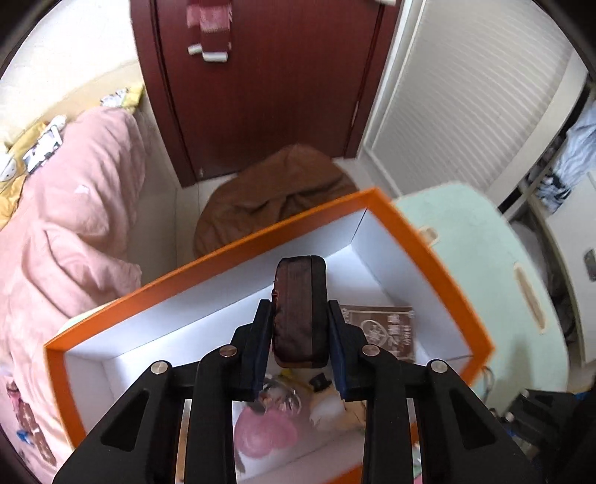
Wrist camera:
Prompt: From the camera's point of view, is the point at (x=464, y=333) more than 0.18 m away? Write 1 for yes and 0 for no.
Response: 0

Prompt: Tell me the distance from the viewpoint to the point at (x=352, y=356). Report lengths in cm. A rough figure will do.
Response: around 8 cm

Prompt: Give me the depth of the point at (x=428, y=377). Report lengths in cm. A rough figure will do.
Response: around 6 cm

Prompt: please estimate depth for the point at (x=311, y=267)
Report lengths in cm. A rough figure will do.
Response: around 13 cm

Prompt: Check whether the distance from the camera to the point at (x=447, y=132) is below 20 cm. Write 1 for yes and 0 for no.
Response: 0

